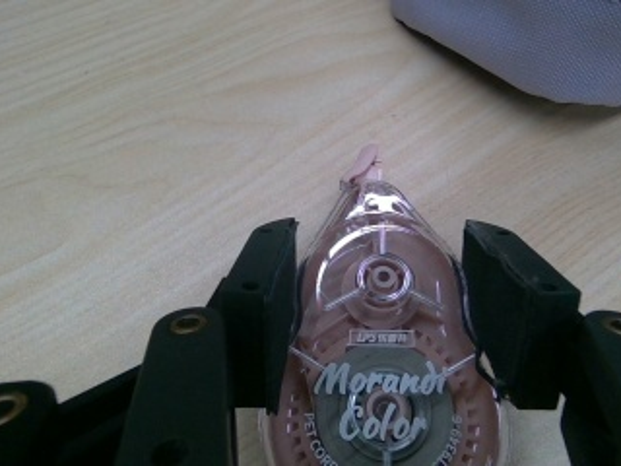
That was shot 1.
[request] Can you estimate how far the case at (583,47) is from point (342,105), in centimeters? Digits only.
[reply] 7.8
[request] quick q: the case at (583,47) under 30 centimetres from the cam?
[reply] Yes.
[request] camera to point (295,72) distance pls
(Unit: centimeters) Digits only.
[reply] 15.3
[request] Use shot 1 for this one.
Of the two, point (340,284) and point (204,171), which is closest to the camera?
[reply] point (340,284)
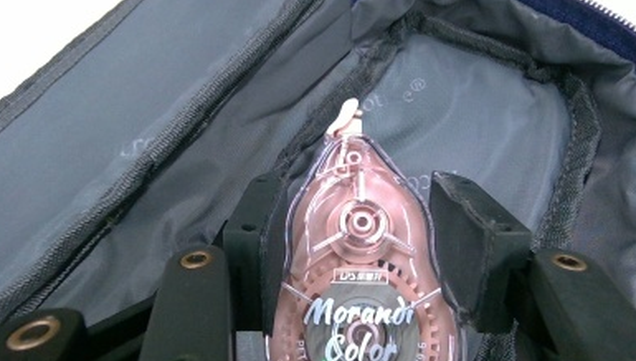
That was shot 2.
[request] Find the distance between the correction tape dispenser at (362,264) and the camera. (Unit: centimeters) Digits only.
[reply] 8.7
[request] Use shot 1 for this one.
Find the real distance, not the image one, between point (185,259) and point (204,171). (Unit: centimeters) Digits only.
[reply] 3.0
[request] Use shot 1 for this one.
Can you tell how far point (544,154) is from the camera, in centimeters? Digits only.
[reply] 13.0
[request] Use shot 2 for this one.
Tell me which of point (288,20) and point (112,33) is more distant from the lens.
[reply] point (112,33)
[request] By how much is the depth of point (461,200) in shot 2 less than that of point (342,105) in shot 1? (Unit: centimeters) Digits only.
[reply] 6.0
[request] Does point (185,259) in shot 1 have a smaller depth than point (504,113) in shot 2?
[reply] Yes.
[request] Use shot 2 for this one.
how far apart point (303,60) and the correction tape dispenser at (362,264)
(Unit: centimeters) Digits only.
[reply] 8.5
